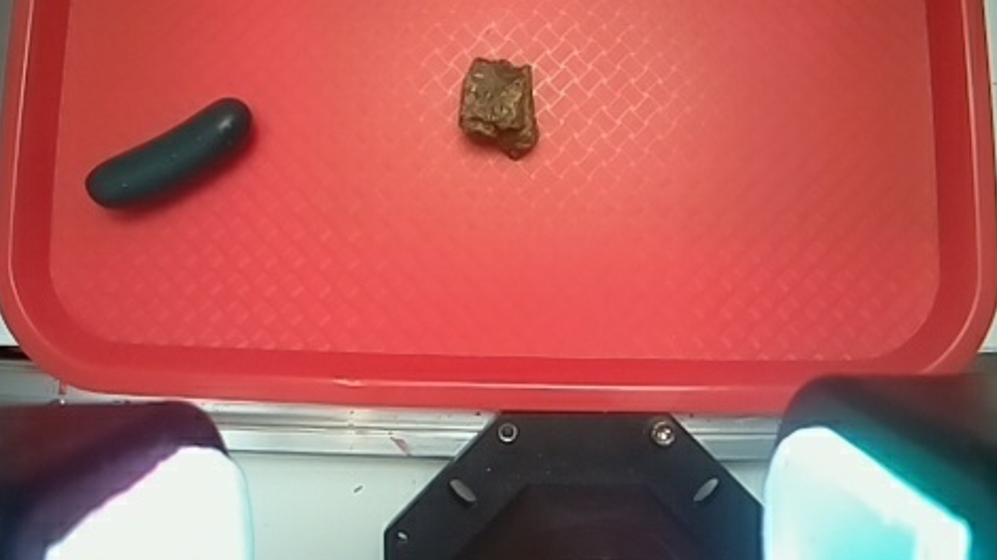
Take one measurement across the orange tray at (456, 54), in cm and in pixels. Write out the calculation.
Actual span ≈ 42.3 cm
Edges: (11, 49), (985, 62)
Span in pixels = sqrt((985 - 11)^2 + (62 - 49)^2) = 974 px
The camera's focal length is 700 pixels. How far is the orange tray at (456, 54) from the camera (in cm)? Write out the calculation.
Distance from the camera = focal length * actual span / span in pixels = 700 * 42.3 / 974 = 30.4 cm
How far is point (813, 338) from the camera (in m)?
0.292
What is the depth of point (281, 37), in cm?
30.9
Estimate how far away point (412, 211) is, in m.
0.301
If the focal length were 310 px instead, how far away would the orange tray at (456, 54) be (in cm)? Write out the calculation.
Distance from the camera = focal length * actual span / span in pixels = 310 * 42.3 / 974 = 13.5 cm
